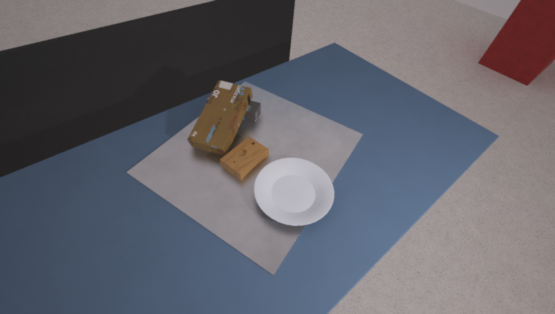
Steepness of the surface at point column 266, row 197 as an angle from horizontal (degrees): 26
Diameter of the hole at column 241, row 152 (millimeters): 22
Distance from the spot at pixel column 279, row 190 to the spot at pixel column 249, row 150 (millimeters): 118
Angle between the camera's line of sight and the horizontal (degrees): 50
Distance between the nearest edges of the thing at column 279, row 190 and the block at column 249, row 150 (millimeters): 24
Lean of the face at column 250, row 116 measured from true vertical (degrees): 0
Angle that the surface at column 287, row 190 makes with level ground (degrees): 0
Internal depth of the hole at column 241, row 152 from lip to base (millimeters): 4
